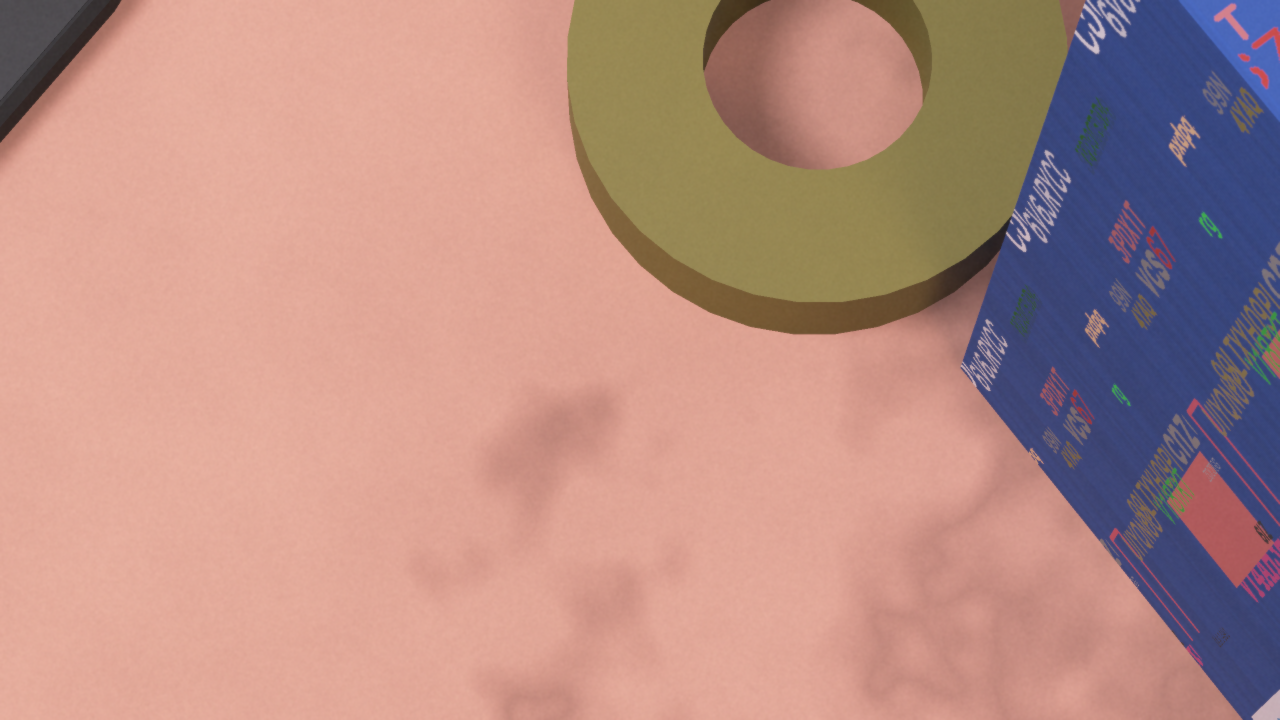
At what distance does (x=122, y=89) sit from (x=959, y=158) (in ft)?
0.398

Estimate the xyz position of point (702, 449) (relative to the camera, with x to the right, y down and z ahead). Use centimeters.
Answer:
(0.9, 1.3, 57.0)

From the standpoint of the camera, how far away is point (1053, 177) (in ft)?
1.524

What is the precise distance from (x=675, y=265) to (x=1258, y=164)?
0.567 ft

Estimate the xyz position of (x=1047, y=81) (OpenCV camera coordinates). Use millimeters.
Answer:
(57, -39, 562)

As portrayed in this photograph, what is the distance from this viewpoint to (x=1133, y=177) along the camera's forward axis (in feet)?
1.432

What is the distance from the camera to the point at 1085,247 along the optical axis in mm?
472

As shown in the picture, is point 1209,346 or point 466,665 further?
point 466,665

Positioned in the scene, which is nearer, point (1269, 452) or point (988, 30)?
point (1269, 452)

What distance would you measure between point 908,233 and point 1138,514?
2.07 inches

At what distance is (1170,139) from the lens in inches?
16.38

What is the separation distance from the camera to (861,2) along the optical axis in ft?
1.916

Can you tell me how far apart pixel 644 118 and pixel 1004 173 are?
5.0 cm

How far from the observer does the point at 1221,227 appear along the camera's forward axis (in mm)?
420

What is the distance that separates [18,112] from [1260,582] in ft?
0.630

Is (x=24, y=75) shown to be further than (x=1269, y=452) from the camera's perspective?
Yes

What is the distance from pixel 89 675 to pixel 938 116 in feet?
0.464

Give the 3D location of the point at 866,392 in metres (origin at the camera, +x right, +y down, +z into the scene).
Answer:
(0.032, 0.005, 0.572)

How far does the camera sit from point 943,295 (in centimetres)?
57.3

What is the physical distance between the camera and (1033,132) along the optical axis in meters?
0.561

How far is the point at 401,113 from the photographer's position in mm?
581
